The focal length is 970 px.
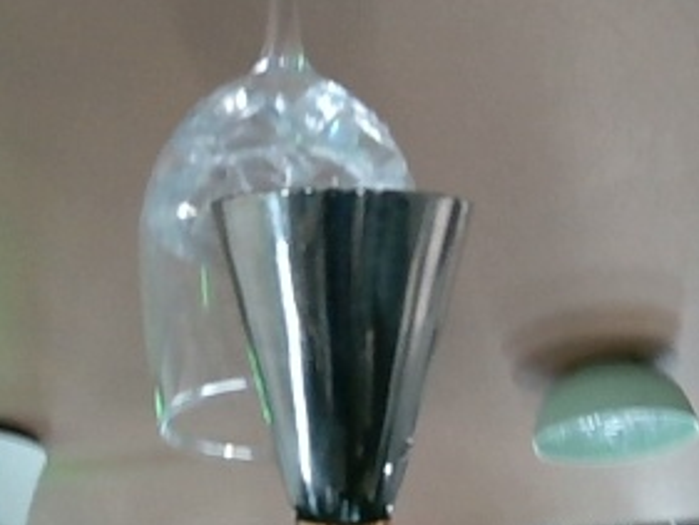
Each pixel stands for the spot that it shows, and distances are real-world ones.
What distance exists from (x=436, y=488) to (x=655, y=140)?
71.4cm

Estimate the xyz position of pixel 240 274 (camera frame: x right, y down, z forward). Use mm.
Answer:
(-16, 2, 148)

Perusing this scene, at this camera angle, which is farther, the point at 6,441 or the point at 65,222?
the point at 6,441

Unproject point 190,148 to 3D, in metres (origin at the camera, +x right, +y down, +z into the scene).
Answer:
(-0.042, -0.030, 0.259)

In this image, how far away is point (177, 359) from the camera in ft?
0.857

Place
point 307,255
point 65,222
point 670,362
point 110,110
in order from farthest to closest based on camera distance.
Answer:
point 670,362 → point 65,222 → point 110,110 → point 307,255

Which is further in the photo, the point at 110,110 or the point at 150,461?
the point at 150,461

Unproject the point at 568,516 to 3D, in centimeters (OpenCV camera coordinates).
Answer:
(30.0, 34.7, 130.1)

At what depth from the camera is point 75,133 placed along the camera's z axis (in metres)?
0.463

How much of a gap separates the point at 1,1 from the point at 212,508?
86.2cm

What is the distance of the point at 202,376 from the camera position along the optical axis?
259 millimetres

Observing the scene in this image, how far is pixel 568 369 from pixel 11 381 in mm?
437

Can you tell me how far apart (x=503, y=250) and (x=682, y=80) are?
177 mm

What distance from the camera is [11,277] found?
1.947 feet

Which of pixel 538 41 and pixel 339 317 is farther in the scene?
pixel 538 41

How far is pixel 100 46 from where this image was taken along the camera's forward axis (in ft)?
1.340

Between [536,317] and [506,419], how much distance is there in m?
0.236

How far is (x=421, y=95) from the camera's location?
445 mm

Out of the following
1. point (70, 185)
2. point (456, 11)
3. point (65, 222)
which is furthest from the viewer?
point (65, 222)

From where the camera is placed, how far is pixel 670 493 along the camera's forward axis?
1.209 m

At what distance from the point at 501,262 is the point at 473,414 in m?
0.304

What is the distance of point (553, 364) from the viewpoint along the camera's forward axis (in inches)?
30.21

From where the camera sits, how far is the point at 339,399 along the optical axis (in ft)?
0.461
